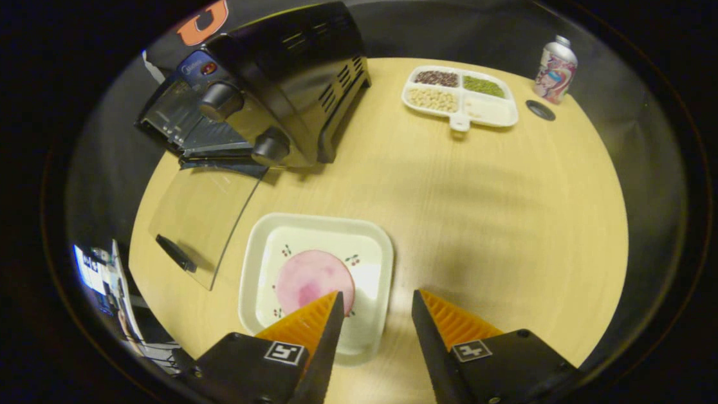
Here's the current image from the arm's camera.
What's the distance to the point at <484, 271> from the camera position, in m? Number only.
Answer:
0.145
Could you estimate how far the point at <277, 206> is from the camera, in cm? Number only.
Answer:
23.6
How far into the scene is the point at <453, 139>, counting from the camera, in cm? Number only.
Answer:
21.1
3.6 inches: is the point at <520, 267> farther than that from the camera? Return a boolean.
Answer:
true
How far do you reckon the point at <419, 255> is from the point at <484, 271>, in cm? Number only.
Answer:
6.2
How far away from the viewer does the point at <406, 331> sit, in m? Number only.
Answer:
0.141
